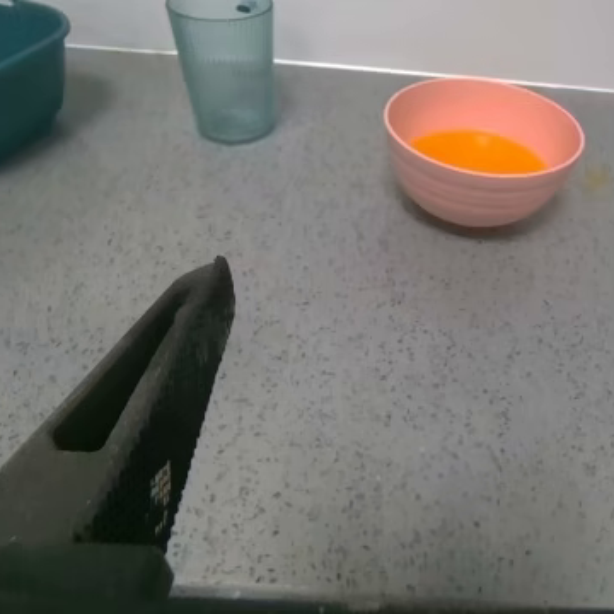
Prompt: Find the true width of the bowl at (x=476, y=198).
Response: The width across the bowl at (x=476, y=198) works out to 0.136 metres.

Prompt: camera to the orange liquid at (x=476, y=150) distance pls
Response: The orange liquid at (x=476, y=150) sits 0.464 metres from the camera.

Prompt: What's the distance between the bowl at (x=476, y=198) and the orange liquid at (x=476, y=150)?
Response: Straight-line distance, the bowl at (x=476, y=198) to the orange liquid at (x=476, y=150): 0.105 metres.

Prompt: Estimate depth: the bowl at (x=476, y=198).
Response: The image puts the bowl at (x=476, y=198) at a depth of 0.377 metres.

